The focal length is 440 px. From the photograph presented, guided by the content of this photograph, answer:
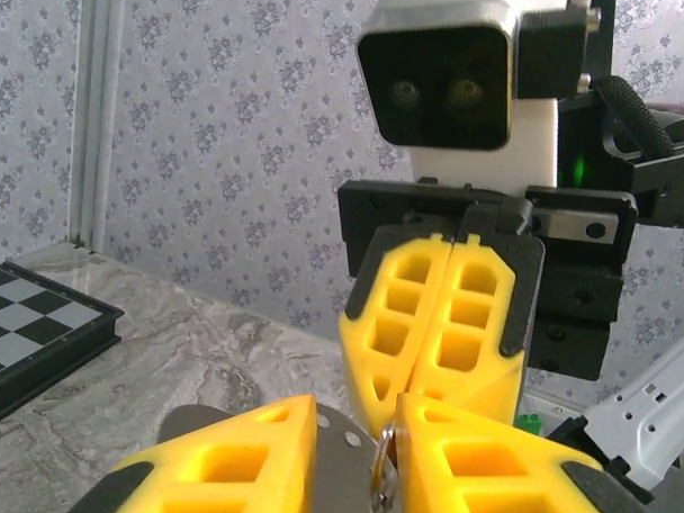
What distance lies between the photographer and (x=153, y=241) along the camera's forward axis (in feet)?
2.604

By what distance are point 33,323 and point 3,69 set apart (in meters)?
0.341

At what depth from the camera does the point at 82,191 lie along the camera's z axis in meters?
0.759

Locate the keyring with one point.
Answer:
[381,469]

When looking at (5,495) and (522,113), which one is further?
(5,495)

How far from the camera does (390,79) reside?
127 millimetres

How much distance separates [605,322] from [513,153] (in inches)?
2.67

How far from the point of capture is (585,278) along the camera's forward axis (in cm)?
14.8

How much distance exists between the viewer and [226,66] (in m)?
0.670

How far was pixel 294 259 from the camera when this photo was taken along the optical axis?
2.461 feet

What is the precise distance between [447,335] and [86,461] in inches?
16.58

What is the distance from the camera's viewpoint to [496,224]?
0.445ft

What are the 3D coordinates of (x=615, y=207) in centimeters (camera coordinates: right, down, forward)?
(9.0, -1.6, 14.2)

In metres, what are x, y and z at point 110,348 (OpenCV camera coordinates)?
(-0.283, 0.113, 0.542)

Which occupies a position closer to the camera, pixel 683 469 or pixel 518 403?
pixel 518 403

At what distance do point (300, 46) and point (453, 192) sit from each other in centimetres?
57.1

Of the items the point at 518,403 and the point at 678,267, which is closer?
the point at 518,403

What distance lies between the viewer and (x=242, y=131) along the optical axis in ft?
2.289
